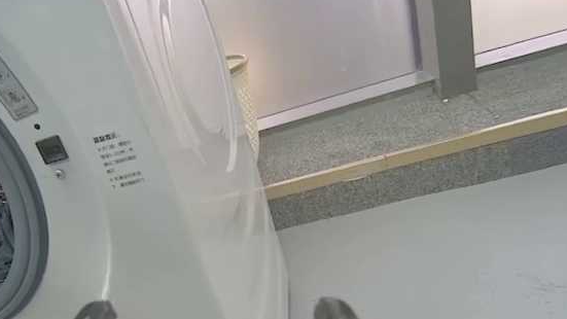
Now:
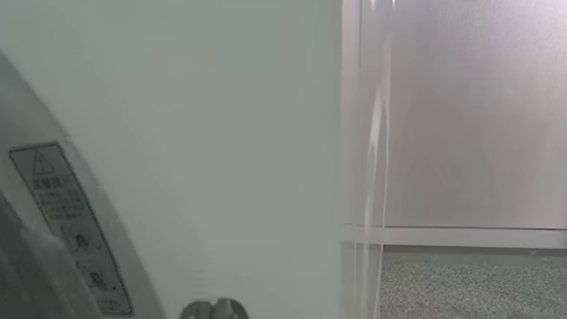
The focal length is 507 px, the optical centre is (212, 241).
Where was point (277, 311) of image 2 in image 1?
[98, 54]
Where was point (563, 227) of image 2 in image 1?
[410, 71]
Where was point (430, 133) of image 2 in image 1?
[282, 20]
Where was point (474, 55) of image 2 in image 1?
out of view
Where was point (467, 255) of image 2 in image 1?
[341, 115]
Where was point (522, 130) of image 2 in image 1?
out of view
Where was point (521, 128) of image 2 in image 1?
out of view
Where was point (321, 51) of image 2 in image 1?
out of view
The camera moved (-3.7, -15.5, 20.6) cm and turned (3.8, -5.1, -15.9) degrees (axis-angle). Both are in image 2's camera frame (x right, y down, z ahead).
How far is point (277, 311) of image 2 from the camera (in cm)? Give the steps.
Match in image 1: (98, 54)
Lens distortion: small
With the camera's turn undone = (98, 54) rotated by (-3.8, 5.1, 15.9) degrees = (195, 76)
Parallax in y = 76 − 311 = -235 px
Pixels from centre = 76 − 241 = -165 px
Depth = (focal length × move down − pixels from centre × move ahead) / parallax = (507 × (-15.5) − (-165) × 20.6) / (-235) = (-7858.5 − (-3399)) / (-235) = -4459.5 / (-235) = 19.0 cm
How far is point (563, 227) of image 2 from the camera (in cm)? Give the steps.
Match in image 1: (410, 71)
Lens distortion: too large to triangulate
Estimated depth ≈ 106.0 cm
